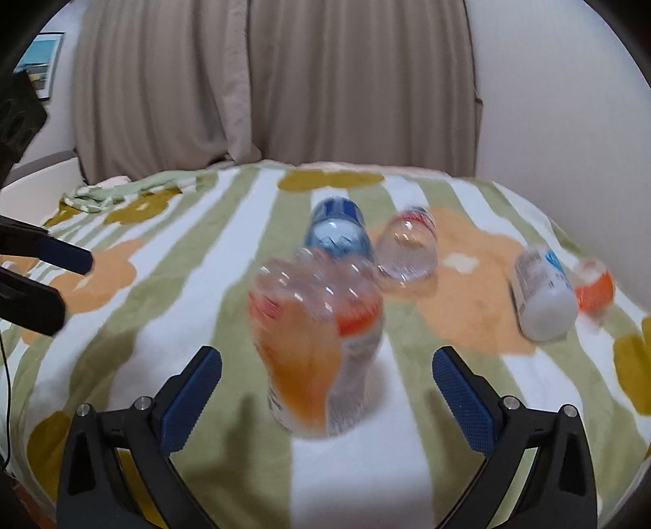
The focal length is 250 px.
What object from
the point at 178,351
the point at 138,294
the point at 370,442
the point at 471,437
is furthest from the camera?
the point at 138,294

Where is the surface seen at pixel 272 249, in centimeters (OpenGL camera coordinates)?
(-6.2, 3.0, -28.7)

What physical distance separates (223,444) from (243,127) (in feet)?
2.80

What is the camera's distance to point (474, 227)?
0.32m

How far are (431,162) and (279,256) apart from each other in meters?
0.93

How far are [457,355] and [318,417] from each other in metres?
0.07

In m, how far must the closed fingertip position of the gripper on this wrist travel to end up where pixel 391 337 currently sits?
0.06

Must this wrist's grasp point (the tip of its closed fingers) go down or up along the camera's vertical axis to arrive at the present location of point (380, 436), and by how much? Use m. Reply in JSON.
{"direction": "down", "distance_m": 0.047}

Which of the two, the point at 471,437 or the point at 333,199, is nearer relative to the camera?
the point at 471,437

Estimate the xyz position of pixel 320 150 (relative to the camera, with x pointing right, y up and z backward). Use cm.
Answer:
(-2.3, 49.9, -91.2)

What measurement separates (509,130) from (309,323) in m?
0.99

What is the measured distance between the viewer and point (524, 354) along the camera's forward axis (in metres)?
0.14

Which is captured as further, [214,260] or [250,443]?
[214,260]

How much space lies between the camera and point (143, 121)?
68.1cm

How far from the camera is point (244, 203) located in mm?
439

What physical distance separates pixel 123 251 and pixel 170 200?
277mm

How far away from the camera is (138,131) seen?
697mm

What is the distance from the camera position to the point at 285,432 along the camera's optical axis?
0.373 feet

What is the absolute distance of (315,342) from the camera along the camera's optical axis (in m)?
0.08

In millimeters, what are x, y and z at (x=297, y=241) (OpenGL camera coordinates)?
(-35, 42, -303)

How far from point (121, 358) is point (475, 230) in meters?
0.44

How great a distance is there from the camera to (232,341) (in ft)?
0.56

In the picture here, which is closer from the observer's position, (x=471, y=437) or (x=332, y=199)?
(x=471, y=437)

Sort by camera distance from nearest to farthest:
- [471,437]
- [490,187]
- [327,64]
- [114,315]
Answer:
[471,437], [114,315], [490,187], [327,64]

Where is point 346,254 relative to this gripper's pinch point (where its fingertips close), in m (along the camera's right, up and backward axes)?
(0.016, 0.055, -0.084)

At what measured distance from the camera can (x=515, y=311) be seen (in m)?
0.18

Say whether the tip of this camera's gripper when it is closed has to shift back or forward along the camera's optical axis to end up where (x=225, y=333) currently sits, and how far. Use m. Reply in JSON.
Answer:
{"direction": "forward", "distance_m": 0.048}
